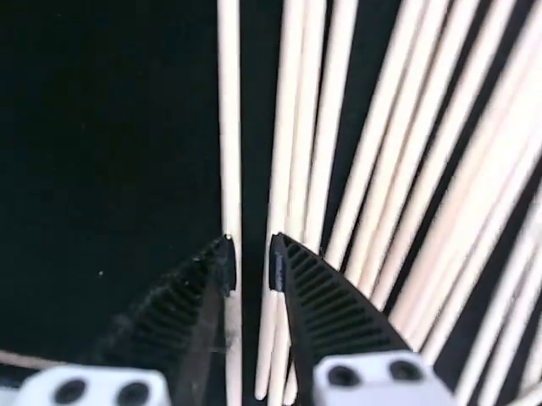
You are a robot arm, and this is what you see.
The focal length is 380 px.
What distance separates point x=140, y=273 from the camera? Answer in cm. About 14.0 cm.
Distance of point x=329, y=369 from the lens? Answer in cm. About 7.6 cm.
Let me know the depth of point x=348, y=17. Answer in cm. About 11.6 cm.
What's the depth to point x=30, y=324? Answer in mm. About 143 mm.
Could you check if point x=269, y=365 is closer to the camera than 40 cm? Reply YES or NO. YES.
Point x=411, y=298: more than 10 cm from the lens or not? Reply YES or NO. YES.
